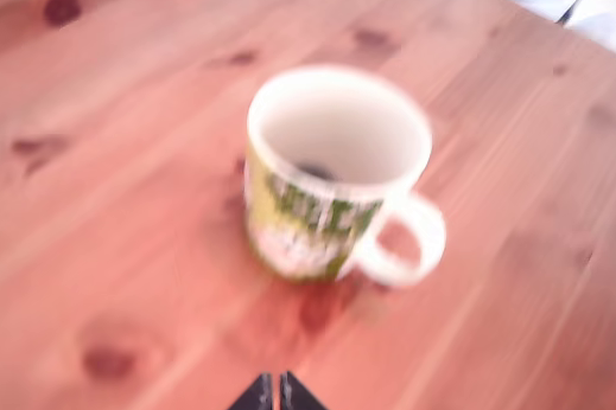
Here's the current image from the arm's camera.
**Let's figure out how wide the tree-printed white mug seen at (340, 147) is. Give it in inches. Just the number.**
3.0

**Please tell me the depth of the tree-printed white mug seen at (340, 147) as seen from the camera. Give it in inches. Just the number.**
11.1

